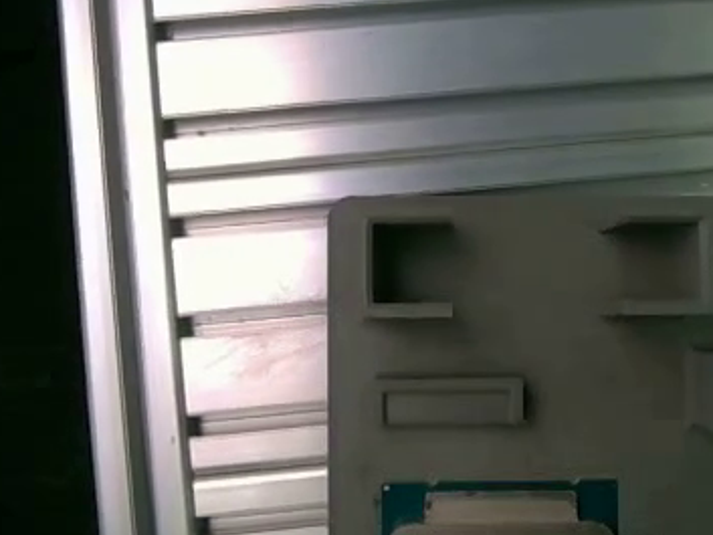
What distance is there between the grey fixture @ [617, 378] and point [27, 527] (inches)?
It's about 42.4 in.
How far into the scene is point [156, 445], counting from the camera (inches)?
Close to 12.9 in.
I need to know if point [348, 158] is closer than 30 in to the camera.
Yes.
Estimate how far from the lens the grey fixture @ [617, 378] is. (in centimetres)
Close to 31.0 cm.
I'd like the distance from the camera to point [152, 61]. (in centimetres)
Its depth is about 33.4 cm.
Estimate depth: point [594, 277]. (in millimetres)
312 mm, roughly.
